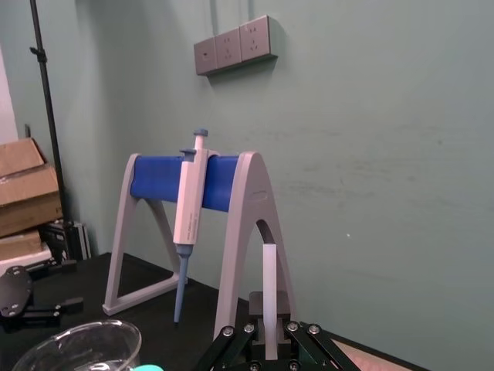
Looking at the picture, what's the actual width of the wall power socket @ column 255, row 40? 9.4 centimetres
